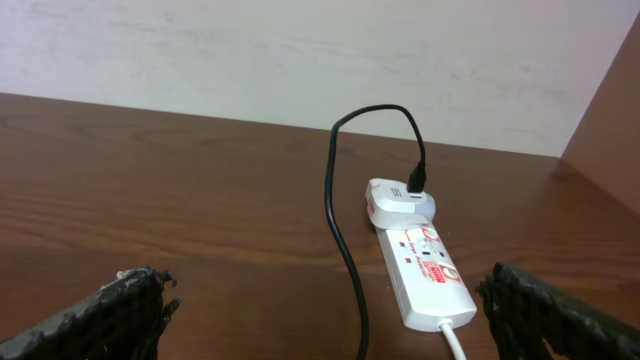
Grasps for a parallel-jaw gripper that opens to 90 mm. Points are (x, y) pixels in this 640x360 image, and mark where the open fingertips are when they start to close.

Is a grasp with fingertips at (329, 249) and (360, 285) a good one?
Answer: Yes

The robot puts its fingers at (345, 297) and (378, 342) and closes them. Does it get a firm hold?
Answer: No

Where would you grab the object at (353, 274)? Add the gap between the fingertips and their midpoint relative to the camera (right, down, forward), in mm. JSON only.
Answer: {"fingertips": [[335, 283], [360, 256]], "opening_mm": 45, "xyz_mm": [29, 84, 299]}

